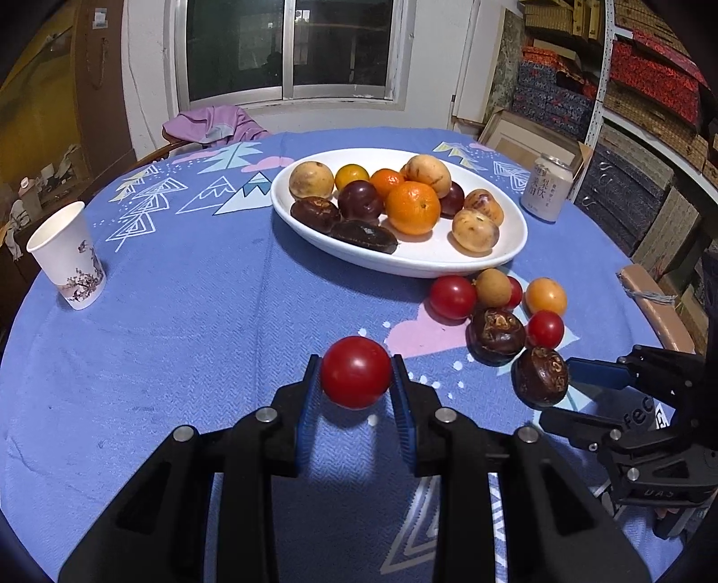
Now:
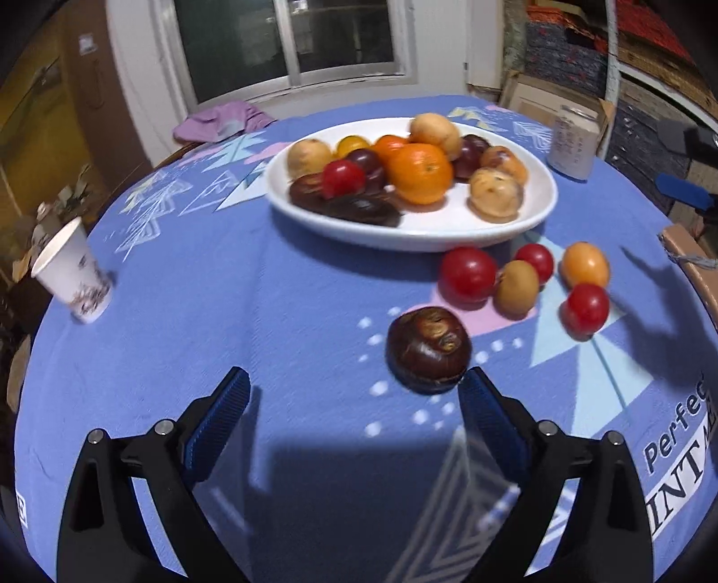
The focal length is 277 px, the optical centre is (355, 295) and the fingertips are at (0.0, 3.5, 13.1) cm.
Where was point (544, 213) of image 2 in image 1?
[515, 251]
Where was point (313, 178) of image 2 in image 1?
[318, 200]
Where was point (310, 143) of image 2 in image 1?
[315, 166]
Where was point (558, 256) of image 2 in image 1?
[524, 287]
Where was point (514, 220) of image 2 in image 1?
[489, 256]
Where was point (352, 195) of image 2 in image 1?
[353, 221]
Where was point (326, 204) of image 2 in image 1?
[330, 226]
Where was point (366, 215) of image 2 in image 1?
[367, 240]
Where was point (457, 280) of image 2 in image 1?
[443, 301]
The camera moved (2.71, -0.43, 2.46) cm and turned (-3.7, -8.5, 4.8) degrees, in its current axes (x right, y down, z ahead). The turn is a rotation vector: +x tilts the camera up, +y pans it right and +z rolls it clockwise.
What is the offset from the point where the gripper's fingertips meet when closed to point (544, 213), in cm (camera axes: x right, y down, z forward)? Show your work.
In image 1: (515, 251)
Lens distortion: too large to triangulate
Depth by eye ≈ 13.9 cm
Right of the camera ≈ 12.0 cm
Down from the camera ≈ -5.2 cm
From the fingertips = (right, down, depth) − fingertips = (12.0, -5.2, 13.9) − (0.0, 3.5, 13.1) = (12.0, -8.7, 0.8) cm
Between the fingers? no
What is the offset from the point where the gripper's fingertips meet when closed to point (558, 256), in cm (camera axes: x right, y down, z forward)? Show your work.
In image 1: (524, 287)
Lens distortion: too large to triangulate
Depth by eye ≈ 16.6 cm
Right of the camera ≈ 15.4 cm
Down from the camera ≈ -3.0 cm
From the fingertips = (right, down, depth) − fingertips = (15.4, -3.0, 16.6) − (0.0, 3.5, 13.1) = (15.4, -6.5, 3.5) cm
Between the fingers? no
